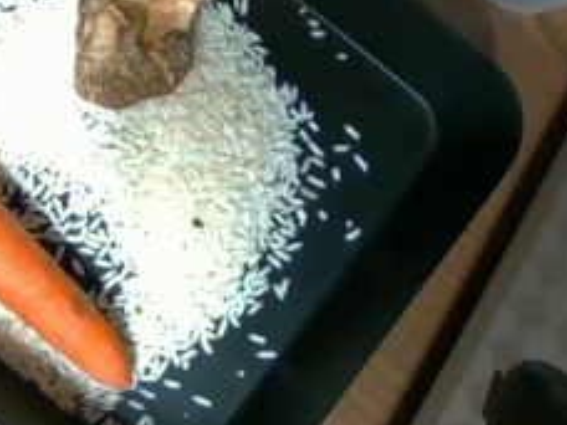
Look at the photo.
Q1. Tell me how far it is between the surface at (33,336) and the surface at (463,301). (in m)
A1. 0.15 m

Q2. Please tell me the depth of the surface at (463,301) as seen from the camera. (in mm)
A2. 316 mm

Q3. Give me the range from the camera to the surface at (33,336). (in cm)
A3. 27 cm

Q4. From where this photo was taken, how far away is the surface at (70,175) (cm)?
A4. 27 cm

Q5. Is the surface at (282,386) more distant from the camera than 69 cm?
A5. no

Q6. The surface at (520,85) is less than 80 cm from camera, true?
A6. yes

